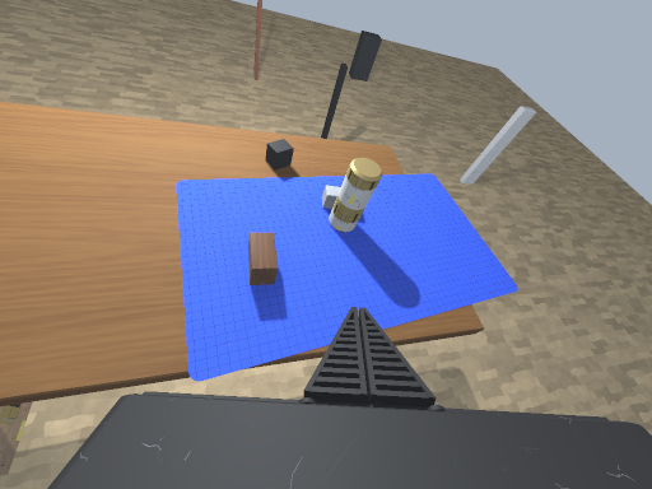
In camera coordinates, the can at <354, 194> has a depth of seventeen inches.
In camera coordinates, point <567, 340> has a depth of sixty-seven inches.
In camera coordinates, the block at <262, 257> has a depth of fifteen inches.
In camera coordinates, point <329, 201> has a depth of twenty-one inches.
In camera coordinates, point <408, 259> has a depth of twenty-one inches.
